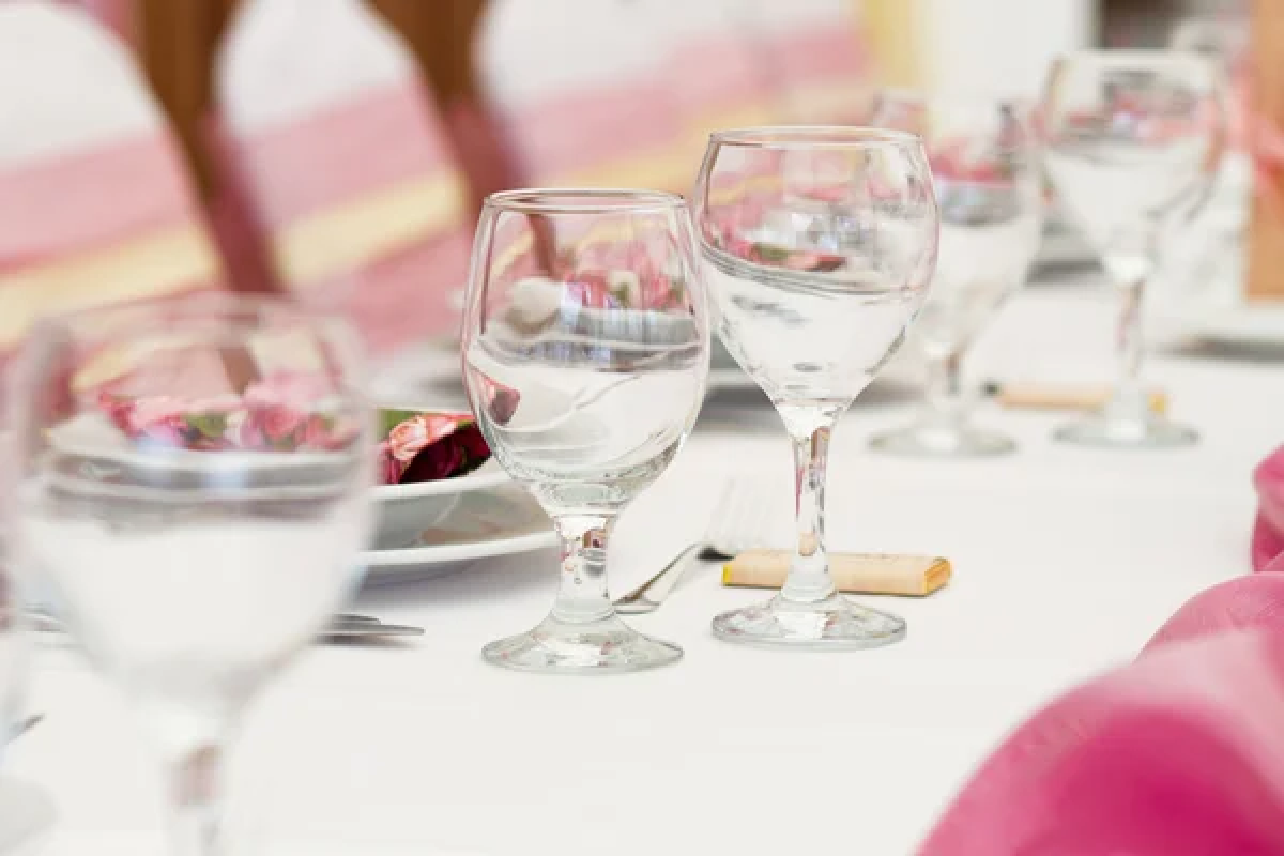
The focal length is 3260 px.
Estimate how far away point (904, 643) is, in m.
1.037
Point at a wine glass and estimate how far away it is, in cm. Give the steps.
Pixel: (816, 317)
Edge pixels: (812, 647), (816, 129)
Size in pixels = √((816 - 812)² + (647 - 129)²) = 518 px
Actual size ≈ 16.7 cm
Depth = focal length × actual size / size in pixels = 3260 × 16.7 / 518 = 105.1 cm
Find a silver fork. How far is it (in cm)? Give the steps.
Pixel: (715, 544)
Edge pixels: (623, 613), (760, 501)
Size in pixels = √((760 - 623)² + (613 - 501)²) = 177 px
Actual size ≈ 6.3 cm
Depth = focal length × actual size / size in pixels = 3260 × 6.3 / 177 = 116.0 cm
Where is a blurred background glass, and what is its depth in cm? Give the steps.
Pixel: (968, 247)
Edge pixels: (951, 452), (981, 101)
Size in pixels = √((981 - 951)² + (452 - 101)²) = 352 px
Actual size ≈ 14.5 cm
Depth = focal length × actual size / size in pixels = 3260 × 14.5 / 352 = 134.3 cm
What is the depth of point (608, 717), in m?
0.956
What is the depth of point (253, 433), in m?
0.758
